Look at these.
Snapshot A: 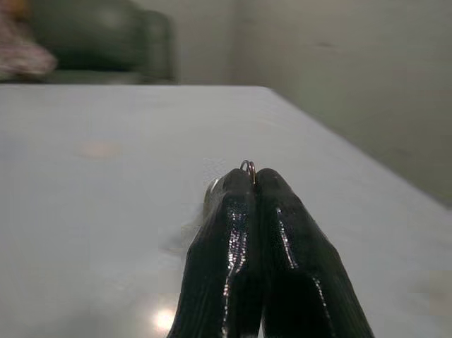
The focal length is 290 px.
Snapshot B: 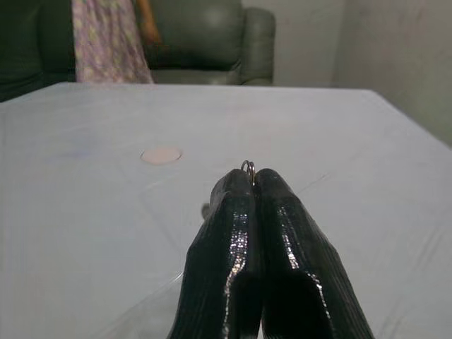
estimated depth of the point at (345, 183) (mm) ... 293
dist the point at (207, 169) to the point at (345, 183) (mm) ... 143
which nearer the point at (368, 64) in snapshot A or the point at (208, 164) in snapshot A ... point at (208, 164) in snapshot A
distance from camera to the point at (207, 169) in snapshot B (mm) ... 311
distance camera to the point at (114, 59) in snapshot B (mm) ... 1101
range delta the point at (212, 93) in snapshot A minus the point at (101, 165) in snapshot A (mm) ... 513
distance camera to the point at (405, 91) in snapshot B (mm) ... 910
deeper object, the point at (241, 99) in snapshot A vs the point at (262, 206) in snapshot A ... point at (241, 99) in snapshot A
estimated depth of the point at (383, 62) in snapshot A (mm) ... 792
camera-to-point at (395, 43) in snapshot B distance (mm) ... 981
